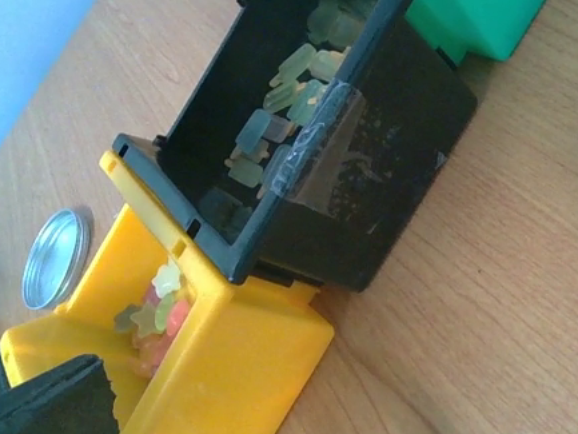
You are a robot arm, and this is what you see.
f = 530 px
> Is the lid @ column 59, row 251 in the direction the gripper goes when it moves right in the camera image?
no
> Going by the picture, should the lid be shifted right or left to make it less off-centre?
right
